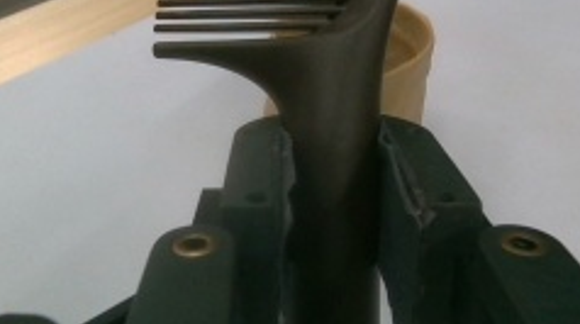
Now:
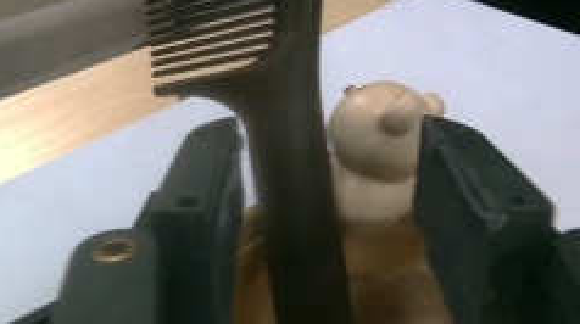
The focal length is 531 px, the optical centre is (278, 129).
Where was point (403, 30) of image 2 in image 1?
out of view
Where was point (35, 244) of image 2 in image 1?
[147, 63]
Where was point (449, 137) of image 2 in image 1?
on the gripper
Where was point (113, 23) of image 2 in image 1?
out of view
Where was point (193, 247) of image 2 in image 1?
on the gripper
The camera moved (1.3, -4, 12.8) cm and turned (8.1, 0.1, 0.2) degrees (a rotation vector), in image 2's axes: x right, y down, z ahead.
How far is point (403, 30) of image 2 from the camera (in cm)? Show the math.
In image 1: out of view, so can't triangulate
Depth by eye ≈ 40.2 cm
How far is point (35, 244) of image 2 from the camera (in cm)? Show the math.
In image 1: (147, 63)
Lens distortion: small
With the camera's turn undone = (147, 63) rotated by (-8.1, -0.1, -0.2) degrees = (147, 139)
Disparity in x = 147 - 35 = 112 px
Pixels from centre = 147 - 278 = -131 px
Depth = (focal length × move right - pixels from centre × move ahead) / disparity = (531 × 1.3 - (-131) × 12.8) / 112 = (690.3 - (-1676.8)) / 112 = 2367.1 / 112 = 21.1 cm
